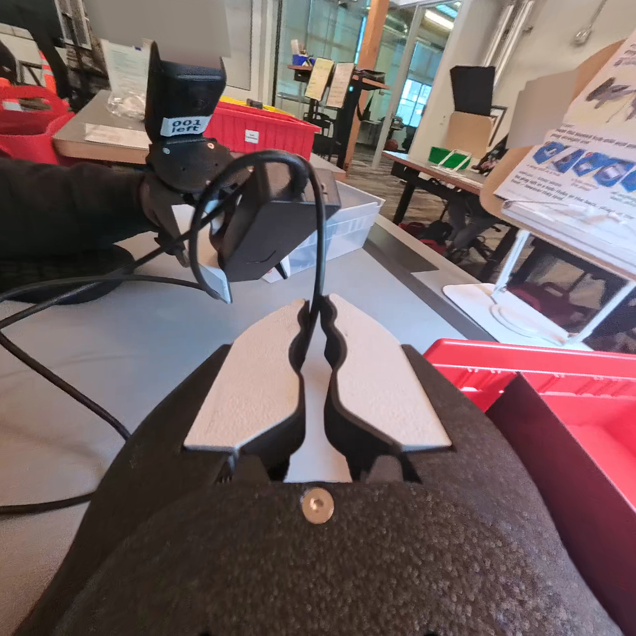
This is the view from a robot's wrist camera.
Question: Can you tell me which is farther away, the surface at (581,230) or the surface at (66,339)? Return JSON.
Answer: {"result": "surface at (581,230)"}

Question: What is the true 3D distance from the surface at (140,66) to the surface at (503,33) in cm? Return JSON.
Answer: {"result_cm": 514.6}

Question: The surface at (255,161) — depth in cm? Return JSON.
Answer: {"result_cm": 12.2}

Question: From this vantage point, how far off is the surface at (140,66) in cm? Return JSON.
Answer: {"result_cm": 108.2}

Question: in the picture how much farther away the surface at (334,140) is than the surface at (448,164)
Report lengths in cm. Return JSON.
Answer: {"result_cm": 121.4}

Question: Please determine how far apart the surface at (334,140) and the surface at (255,161) are. Report lengths in cm. Return JSON.
Answer: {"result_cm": 377.8}

